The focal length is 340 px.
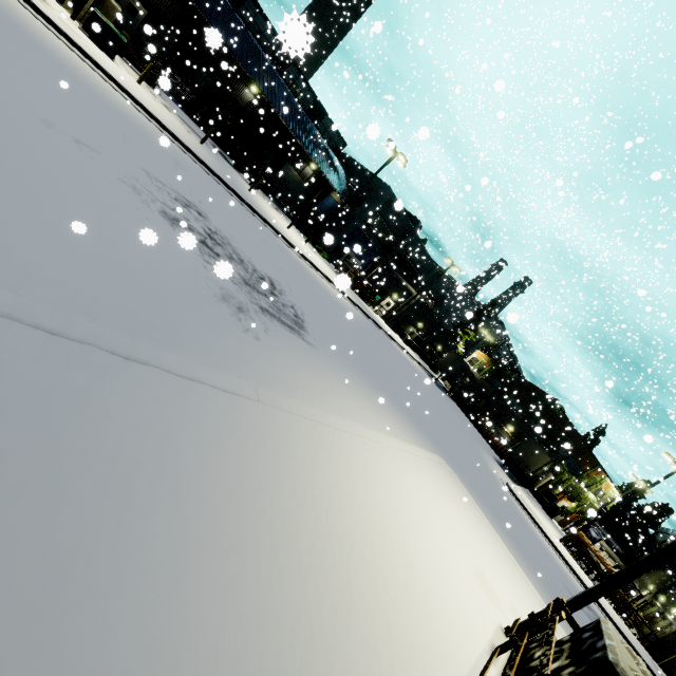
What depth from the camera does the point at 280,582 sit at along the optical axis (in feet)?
10.5

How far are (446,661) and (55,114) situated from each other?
12.0 metres

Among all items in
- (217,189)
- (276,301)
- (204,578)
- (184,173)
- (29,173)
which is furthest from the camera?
(217,189)

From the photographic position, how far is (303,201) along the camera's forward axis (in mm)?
41625

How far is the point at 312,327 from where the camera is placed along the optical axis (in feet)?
39.2

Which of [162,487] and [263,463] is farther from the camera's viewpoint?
[263,463]

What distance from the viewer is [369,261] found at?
140 feet

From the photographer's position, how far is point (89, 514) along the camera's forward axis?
7.64 ft

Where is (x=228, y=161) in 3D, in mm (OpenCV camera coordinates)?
(-8829, -14288, 27297)

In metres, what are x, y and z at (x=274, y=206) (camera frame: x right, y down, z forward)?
(-5.94, -12.22, 31.41)

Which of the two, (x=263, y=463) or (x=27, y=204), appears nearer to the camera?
(x=263, y=463)

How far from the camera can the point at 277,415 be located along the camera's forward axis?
5277mm

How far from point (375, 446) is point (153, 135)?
14080 mm

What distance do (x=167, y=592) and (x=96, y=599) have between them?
46 cm

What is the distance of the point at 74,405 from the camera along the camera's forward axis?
2.80 m

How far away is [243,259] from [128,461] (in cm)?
908

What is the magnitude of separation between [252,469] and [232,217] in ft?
41.9

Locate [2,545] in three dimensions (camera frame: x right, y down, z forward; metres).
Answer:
(-1.88, 1.17, 1.90)

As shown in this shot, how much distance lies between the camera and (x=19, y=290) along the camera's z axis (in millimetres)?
3350

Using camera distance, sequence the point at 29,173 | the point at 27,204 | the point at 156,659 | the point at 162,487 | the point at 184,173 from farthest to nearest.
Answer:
the point at 184,173
the point at 29,173
the point at 27,204
the point at 162,487
the point at 156,659

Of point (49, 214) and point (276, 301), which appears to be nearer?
point (49, 214)

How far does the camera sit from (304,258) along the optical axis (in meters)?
22.8

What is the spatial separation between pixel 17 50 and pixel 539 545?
28099mm
